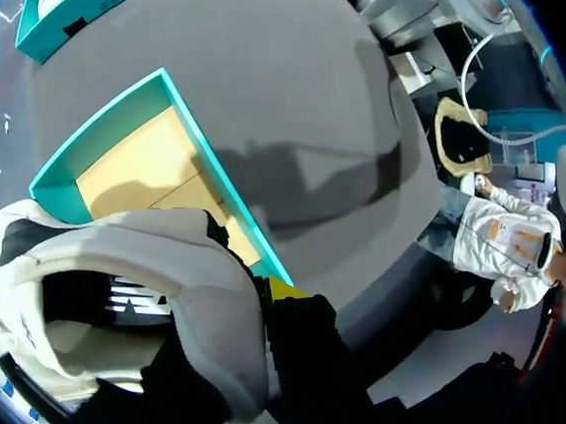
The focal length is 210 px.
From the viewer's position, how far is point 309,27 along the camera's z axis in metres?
0.38

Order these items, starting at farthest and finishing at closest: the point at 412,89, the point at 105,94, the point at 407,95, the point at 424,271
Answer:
1. the point at 424,271
2. the point at 412,89
3. the point at 407,95
4. the point at 105,94

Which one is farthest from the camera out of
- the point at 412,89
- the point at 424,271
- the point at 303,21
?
the point at 424,271

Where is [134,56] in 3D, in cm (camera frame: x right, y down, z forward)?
(-30.4, -32.7, 26.7)

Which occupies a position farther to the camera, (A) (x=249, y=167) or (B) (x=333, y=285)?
(B) (x=333, y=285)

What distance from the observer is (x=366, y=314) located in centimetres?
171.1

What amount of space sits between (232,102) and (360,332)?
2.16 m

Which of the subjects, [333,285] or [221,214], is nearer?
[221,214]

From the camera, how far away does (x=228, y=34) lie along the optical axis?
32.6cm

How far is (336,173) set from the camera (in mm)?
461

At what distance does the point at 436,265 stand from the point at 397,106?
2.40 meters

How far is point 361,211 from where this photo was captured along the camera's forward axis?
0.50m

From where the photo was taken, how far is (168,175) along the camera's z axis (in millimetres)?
343

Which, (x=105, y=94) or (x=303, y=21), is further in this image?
(x=303, y=21)

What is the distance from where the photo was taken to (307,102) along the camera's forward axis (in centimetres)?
41.2

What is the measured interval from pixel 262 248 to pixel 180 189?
7.47 inches

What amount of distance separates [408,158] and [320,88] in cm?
33.5

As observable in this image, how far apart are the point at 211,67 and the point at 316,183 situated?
1.088 ft

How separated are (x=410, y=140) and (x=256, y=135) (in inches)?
18.51

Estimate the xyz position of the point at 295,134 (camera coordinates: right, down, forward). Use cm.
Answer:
(2.9, -15.9, 41.5)

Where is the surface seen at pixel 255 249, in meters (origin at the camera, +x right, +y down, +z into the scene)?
(-0.056, 0.077, 0.423)

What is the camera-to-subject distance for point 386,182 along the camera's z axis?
517 millimetres

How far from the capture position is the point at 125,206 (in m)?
0.32
